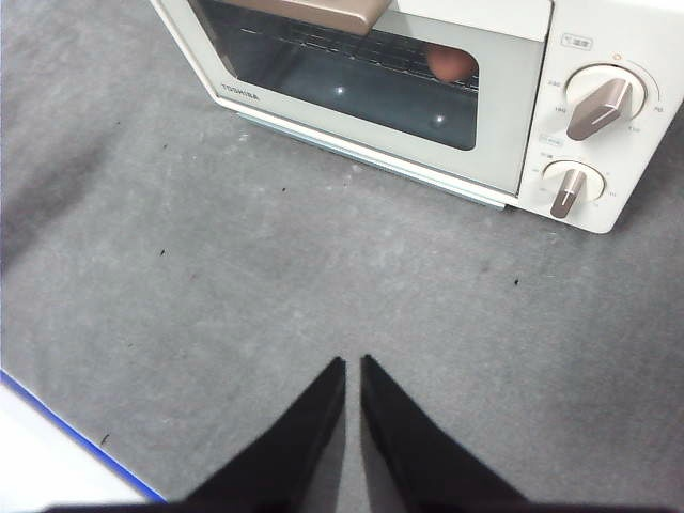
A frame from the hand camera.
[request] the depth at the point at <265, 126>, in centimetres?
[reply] about 47.9 centimeters
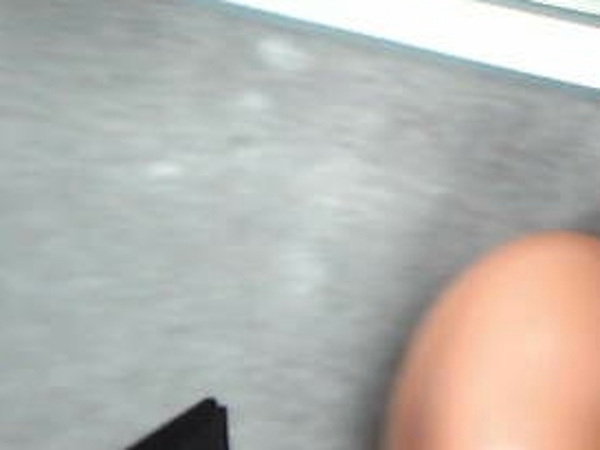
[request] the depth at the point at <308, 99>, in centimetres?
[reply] about 19.2 centimeters
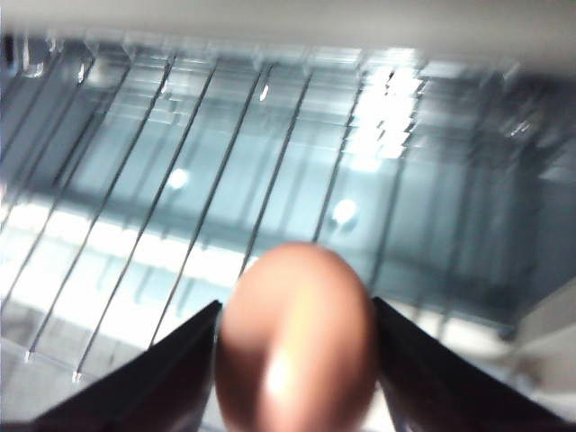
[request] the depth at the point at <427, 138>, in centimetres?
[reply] about 21.4 centimeters
